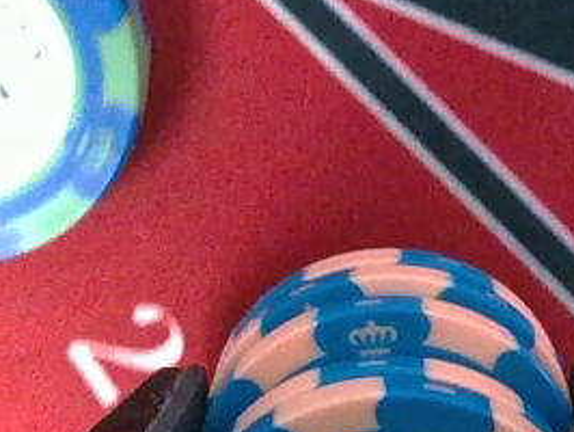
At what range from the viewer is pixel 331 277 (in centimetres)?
9.1

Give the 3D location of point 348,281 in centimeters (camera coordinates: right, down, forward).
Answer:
(0.7, 0.7, 8.9)

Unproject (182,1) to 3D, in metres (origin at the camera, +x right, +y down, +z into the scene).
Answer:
(-0.012, -0.024, 0.094)

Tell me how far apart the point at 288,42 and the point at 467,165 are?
0.97 inches

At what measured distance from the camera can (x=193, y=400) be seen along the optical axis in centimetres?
9.1

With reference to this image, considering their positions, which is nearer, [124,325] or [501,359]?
[501,359]

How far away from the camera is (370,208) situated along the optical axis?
0.322 feet

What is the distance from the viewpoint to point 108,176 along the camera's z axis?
9.3 centimetres

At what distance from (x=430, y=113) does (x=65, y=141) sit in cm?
4.0

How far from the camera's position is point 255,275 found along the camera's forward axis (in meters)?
0.102

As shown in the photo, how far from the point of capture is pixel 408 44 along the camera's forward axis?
92 millimetres

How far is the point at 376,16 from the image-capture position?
9.2 cm

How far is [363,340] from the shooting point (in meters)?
0.084

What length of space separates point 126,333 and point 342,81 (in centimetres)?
4.1

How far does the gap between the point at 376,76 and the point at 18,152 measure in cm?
3.9

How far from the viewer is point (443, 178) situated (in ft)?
0.315

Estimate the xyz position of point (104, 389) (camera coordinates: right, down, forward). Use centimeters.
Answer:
(-2.2, 2.1, 10.9)

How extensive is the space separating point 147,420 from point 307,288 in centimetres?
2.0

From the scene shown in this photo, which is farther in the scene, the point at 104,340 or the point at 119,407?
the point at 104,340
